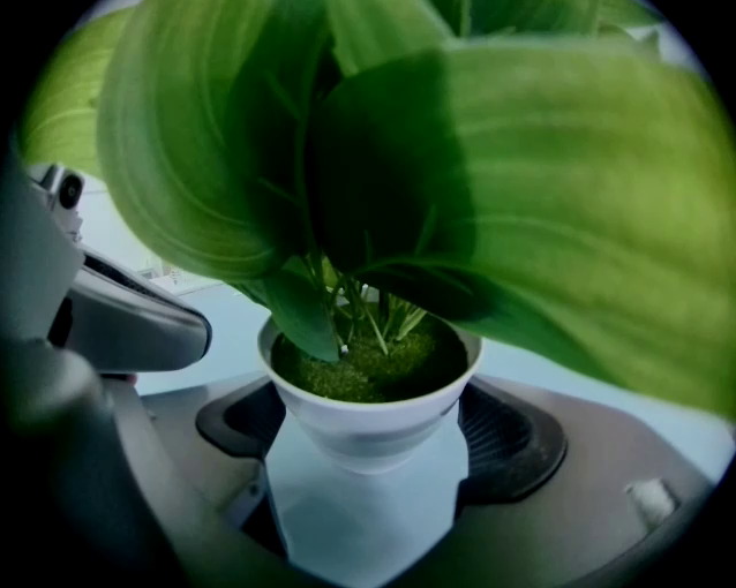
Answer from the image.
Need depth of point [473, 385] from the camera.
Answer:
75 millimeters
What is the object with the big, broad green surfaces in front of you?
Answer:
It is a leafy plant.
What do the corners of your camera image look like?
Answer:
Dark, nearly black
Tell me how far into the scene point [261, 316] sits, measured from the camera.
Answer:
302 millimeters
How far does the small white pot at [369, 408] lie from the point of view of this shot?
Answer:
55 millimeters
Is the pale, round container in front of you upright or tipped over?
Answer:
It is upright.
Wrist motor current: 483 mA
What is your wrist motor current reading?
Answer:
483 mA
